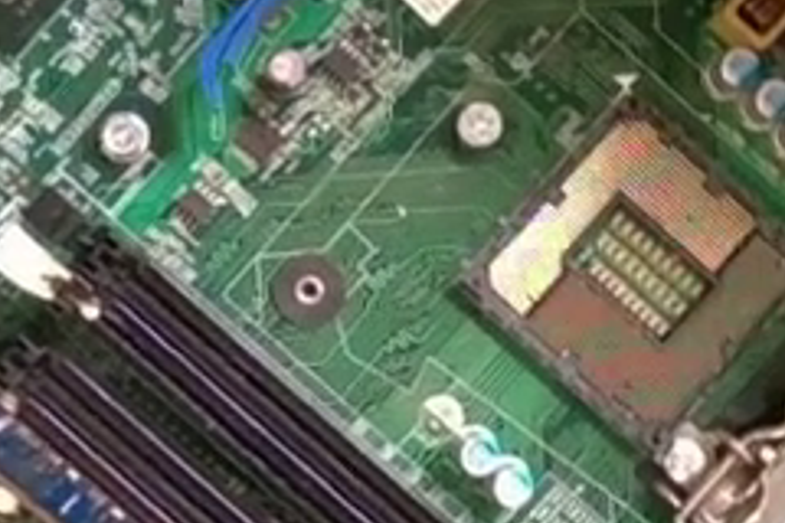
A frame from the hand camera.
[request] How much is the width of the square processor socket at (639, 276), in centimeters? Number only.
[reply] 4.1
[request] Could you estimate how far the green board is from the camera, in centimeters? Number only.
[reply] 21.1
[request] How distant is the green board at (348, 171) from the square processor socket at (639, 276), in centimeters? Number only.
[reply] 5.1
